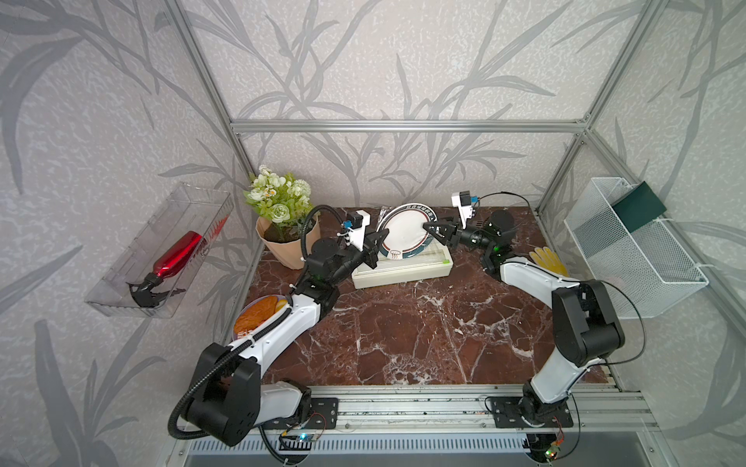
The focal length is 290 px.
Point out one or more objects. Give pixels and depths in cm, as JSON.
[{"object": "white green artificial flowers", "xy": [280, 199], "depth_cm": 86.9}, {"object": "red spray bottle", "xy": [146, 293], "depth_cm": 59.6}]
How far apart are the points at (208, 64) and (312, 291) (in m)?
0.742
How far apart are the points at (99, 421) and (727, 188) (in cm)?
134.0
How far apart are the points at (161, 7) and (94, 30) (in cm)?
22.2
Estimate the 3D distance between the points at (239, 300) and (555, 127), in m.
1.237
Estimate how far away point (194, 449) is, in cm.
70.5
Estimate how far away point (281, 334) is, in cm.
49.7
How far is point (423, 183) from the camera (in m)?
1.185
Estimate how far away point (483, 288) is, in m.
0.991
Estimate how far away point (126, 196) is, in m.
0.614
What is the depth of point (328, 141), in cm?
102.9
